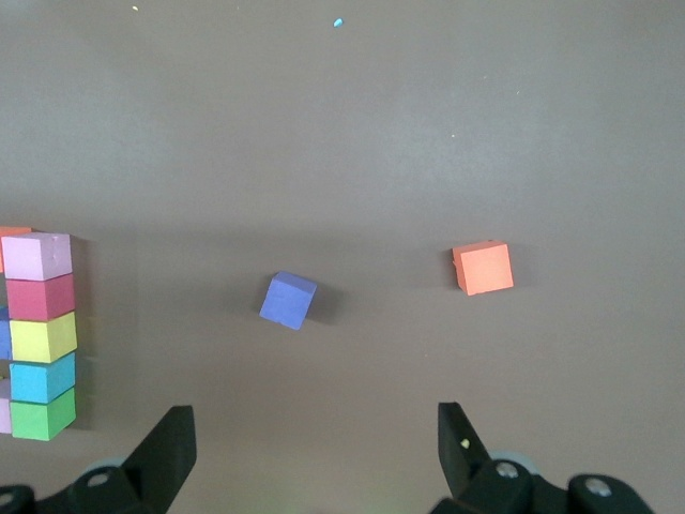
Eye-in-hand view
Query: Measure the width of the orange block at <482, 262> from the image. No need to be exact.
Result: approx. 3 inches
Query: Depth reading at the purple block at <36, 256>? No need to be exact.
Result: approx. 23 inches
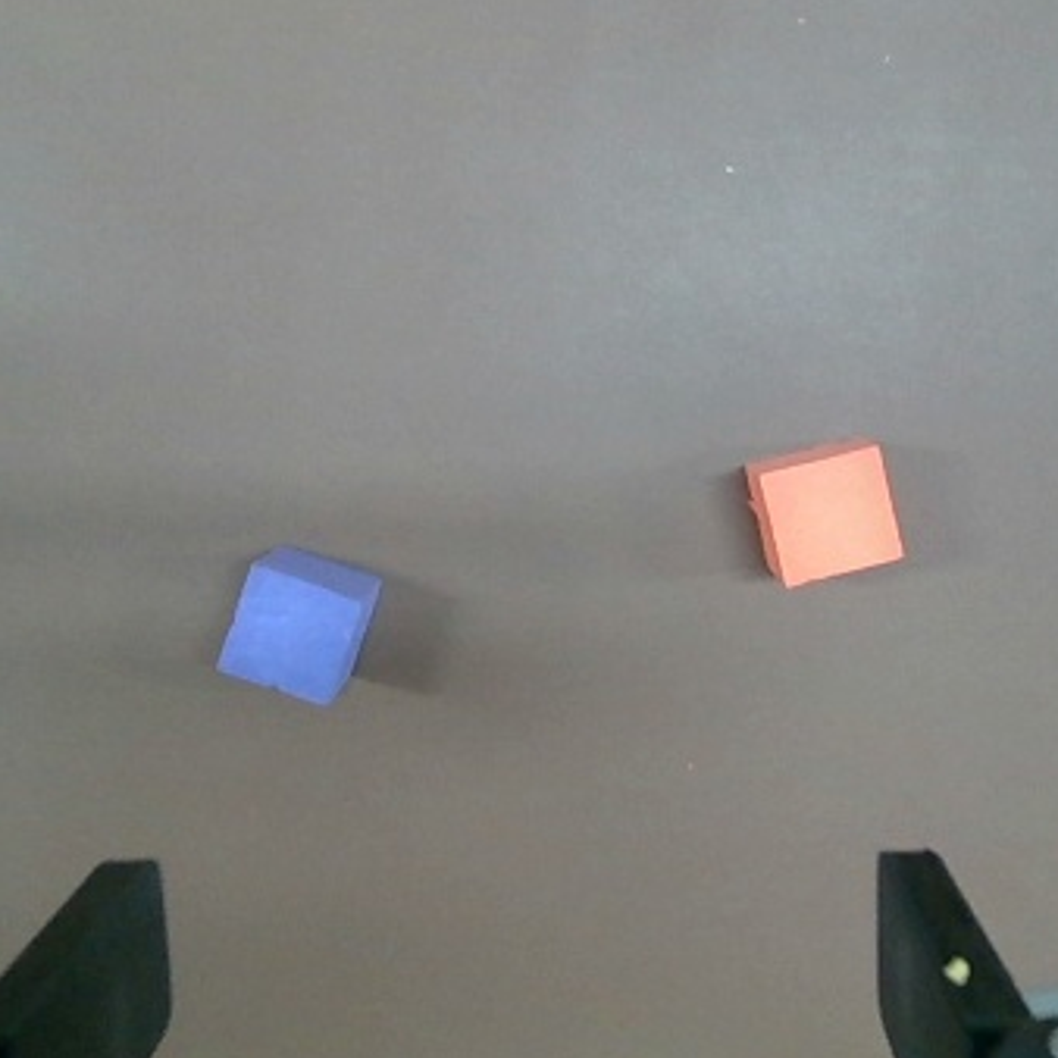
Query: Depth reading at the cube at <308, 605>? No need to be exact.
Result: approx. 24 inches
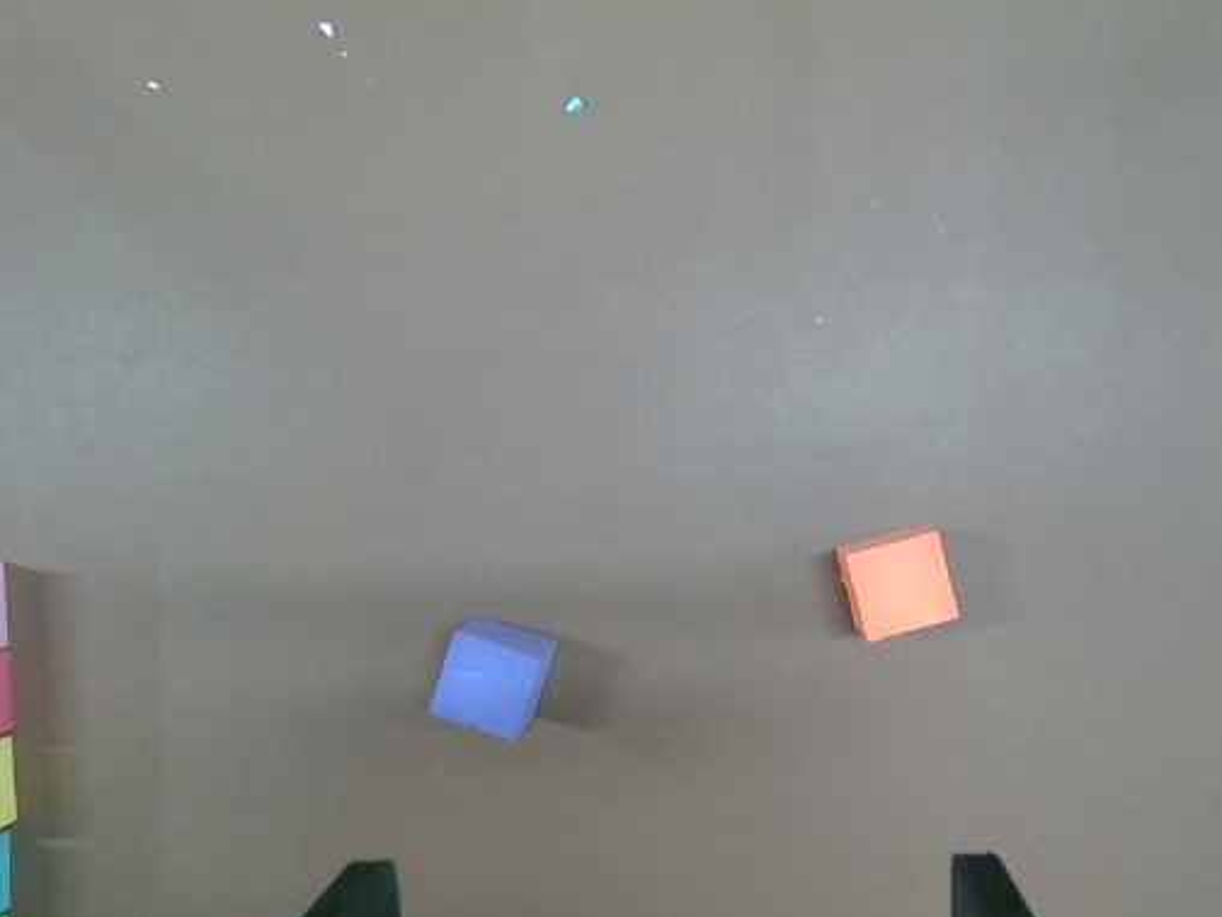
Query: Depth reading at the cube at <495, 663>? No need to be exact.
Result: approx. 24 inches
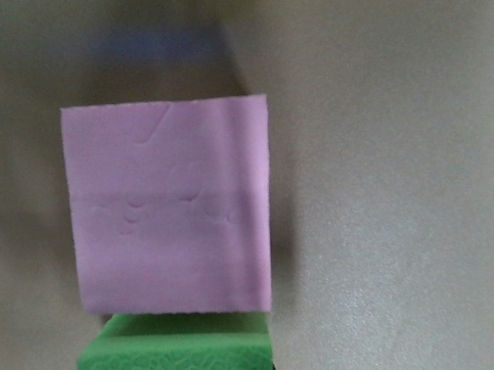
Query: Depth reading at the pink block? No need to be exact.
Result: approx. 4 inches
